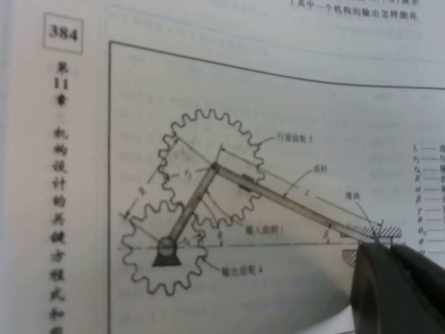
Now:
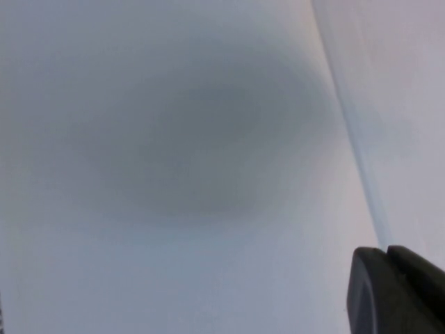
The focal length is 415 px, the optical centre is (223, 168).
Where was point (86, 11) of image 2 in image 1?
out of view
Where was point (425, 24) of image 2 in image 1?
out of view
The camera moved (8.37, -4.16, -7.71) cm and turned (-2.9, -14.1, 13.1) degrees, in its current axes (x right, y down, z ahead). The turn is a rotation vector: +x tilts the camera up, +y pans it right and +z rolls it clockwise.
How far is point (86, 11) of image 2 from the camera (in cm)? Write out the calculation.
In image 1: out of view, so can't triangulate
Depth by eye ≈ 22.0 cm
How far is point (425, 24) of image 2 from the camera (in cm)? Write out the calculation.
In image 1: out of view, so can't triangulate
Depth by eye ≈ 26.8 cm
